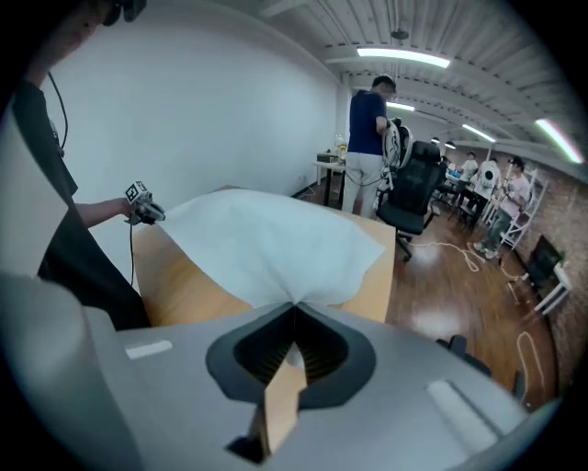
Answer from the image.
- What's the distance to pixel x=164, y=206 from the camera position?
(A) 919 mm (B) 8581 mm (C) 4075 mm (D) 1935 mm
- (A) 919 mm
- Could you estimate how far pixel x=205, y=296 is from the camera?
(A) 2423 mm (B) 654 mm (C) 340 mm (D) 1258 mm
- (C) 340 mm
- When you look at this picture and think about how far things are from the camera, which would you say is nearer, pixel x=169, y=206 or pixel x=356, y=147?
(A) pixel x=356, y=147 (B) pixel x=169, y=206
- (B) pixel x=169, y=206
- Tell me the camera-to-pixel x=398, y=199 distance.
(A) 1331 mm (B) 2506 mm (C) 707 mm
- (A) 1331 mm
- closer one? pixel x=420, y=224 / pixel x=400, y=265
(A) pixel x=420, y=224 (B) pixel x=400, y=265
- (A) pixel x=420, y=224
